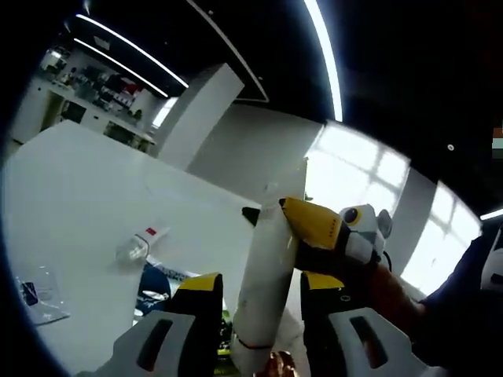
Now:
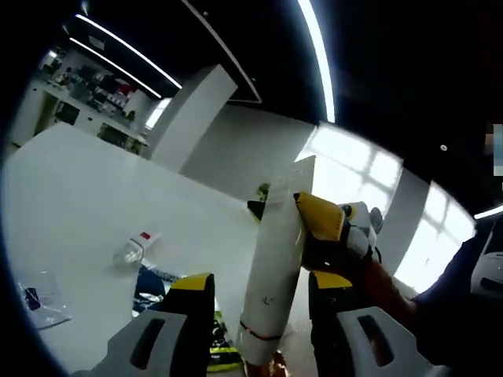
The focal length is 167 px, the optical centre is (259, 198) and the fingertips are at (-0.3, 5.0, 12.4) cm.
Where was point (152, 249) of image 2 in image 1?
[156, 246]
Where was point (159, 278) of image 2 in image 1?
[165, 275]
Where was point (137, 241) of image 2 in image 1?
[142, 237]
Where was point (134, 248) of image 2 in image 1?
[138, 244]
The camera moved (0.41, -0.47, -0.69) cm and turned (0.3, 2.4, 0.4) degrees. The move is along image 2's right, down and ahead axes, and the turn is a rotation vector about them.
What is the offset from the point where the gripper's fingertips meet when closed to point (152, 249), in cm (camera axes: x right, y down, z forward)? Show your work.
Match in image 1: (156, 246)
Lens distortion: too large to triangulate
Depth by eye ≈ 22.8 cm
Right of the camera ≈ -17.7 cm
Down from the camera ≈ 8.5 cm
Offset = (right, down, depth) - fingertips = (-17.7, 8.5, 22.8) - (-0.3, 5.0, 12.4) = (-17.4, 3.5, 10.4) cm
Would the fingertips close on that exact spot? no
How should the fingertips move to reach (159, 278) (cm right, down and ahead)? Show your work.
Match in image 1: (165, 275)
Lens distortion: too large to triangulate
Depth by eye ≈ 17.9 cm
Right of the camera ≈ -13.5 cm
Down from the camera ≈ 10.9 cm
Offset = (right, down, depth) - fingertips = (-13.5, 10.9, 17.9) - (-0.3, 5.0, 12.4) = (-13.2, 5.9, 5.5) cm
Would the fingertips close on that exact spot? no
